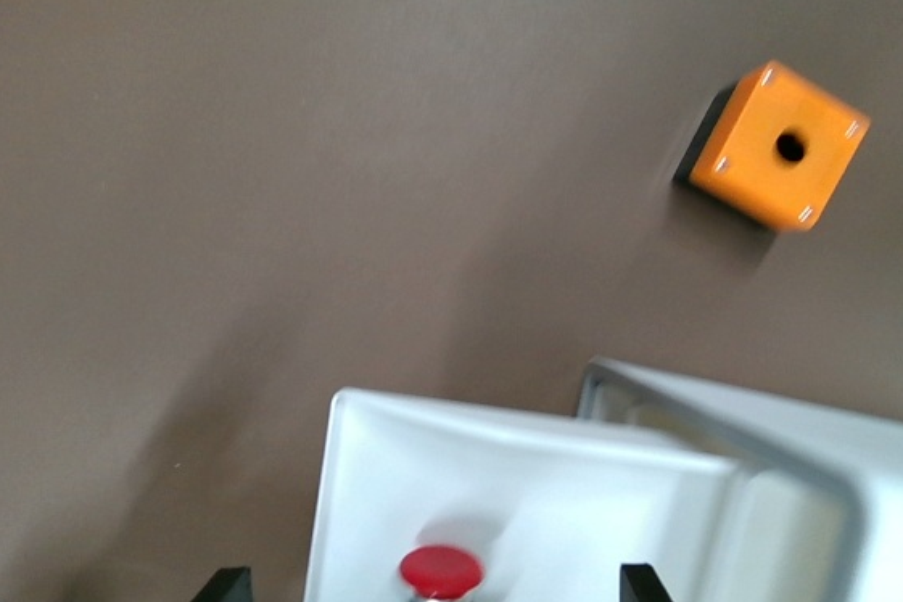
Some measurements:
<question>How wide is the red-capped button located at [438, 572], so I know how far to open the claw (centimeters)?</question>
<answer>2.4</answer>
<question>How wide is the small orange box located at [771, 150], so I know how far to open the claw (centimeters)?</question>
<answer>9.7</answer>
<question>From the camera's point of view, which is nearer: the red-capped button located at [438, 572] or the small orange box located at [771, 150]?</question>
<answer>red-capped button</answer>
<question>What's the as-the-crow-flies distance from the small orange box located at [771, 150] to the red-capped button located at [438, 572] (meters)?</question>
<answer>0.316</answer>
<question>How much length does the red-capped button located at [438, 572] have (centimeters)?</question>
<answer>3.5</answer>
